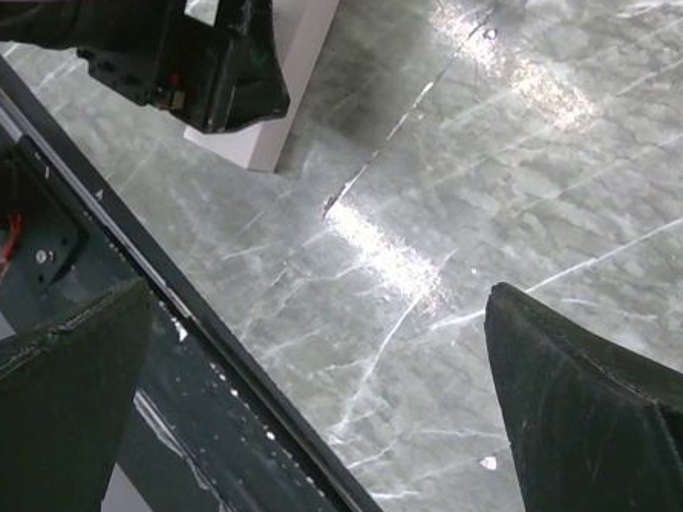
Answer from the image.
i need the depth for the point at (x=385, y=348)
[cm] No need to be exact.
The point at (x=385, y=348) sits about 37 cm away.
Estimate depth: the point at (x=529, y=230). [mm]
335 mm.
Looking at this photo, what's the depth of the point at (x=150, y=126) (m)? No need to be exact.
Somewhere near 0.45 m.
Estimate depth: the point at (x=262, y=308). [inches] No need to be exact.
Estimated at 16 in.
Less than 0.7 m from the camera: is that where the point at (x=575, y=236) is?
yep
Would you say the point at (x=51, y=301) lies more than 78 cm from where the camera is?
nope
